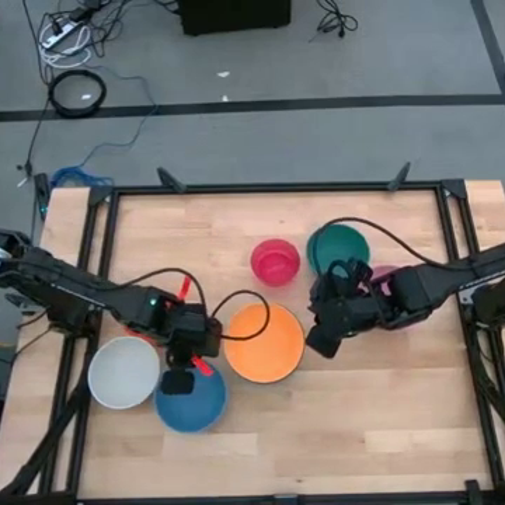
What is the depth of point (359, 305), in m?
0.653
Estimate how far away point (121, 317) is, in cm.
72.1
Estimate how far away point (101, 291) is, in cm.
71.1
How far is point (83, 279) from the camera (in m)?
0.700
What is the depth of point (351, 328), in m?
0.653
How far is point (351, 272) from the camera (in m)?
0.801
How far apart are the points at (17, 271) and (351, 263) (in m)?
0.540
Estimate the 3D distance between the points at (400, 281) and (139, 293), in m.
0.417
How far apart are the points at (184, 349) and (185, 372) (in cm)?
4.3
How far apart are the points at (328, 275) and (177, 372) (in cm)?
34.8
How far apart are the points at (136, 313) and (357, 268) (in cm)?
38.7
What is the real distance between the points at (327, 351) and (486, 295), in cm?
37.5
